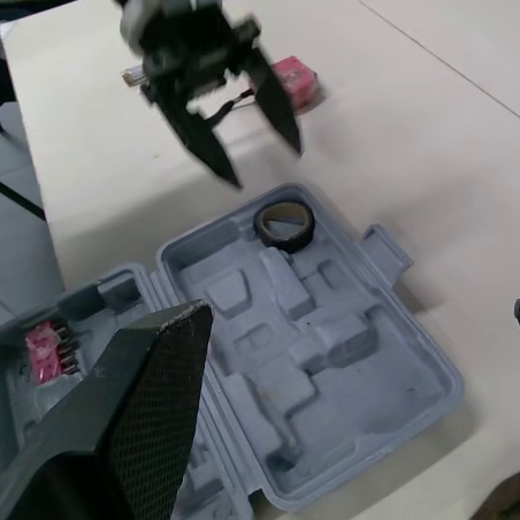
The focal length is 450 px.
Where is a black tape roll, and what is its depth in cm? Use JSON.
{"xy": [283, 212], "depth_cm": 34.0}
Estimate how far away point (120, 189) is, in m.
0.393
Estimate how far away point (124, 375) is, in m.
0.065
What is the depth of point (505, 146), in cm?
36.3
